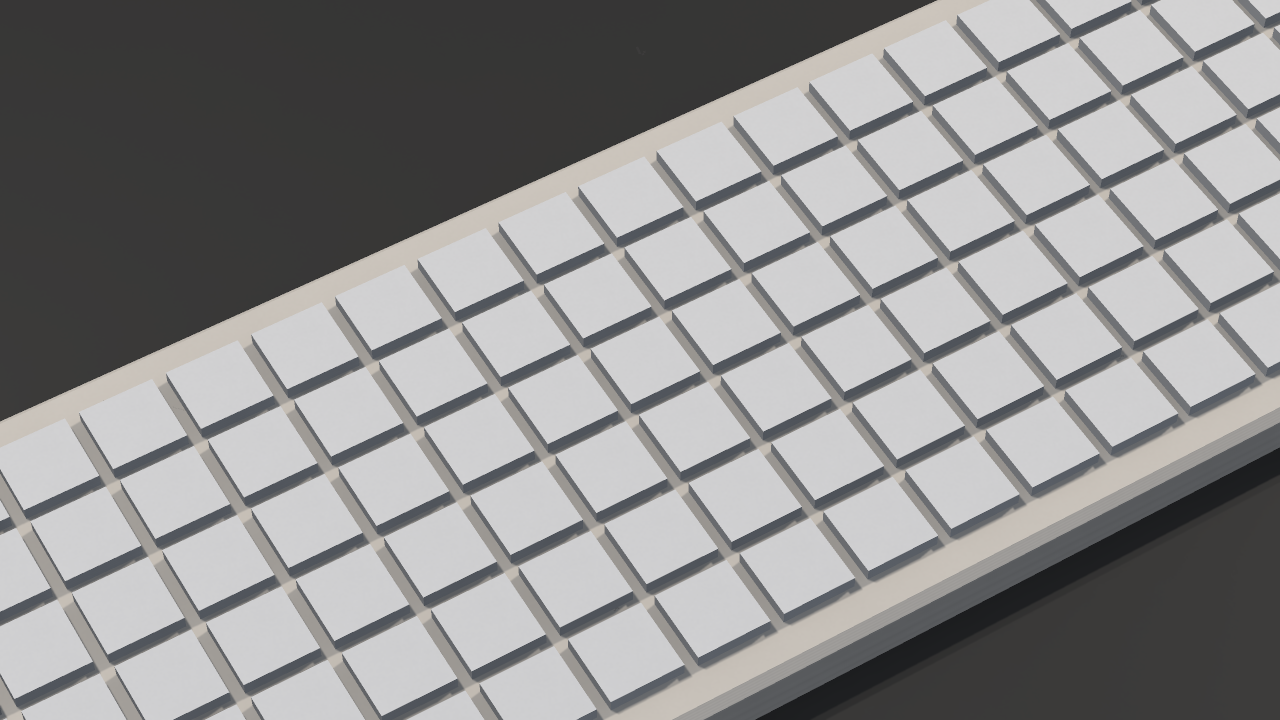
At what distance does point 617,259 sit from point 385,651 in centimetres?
10.6

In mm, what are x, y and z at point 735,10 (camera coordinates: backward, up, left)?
(-738, 78, -21)

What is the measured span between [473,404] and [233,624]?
0.221 ft

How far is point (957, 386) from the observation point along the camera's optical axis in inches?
25.76

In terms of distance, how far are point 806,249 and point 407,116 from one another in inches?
3.96

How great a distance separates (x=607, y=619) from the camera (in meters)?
0.622

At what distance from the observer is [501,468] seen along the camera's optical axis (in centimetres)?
64.3

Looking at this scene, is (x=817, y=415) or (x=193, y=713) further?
(x=817, y=415)

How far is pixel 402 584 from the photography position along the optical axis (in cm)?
63.0

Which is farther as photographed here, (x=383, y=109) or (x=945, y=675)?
(x=383, y=109)

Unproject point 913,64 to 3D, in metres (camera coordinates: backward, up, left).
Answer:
(-0.706, 0.063, -0.059)

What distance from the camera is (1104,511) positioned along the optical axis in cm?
64.2

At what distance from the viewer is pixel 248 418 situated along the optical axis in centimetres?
65.3

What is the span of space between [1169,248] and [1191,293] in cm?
1.1

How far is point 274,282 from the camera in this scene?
692 millimetres

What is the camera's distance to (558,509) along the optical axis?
637 mm

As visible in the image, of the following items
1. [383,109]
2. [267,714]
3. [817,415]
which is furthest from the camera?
[383,109]
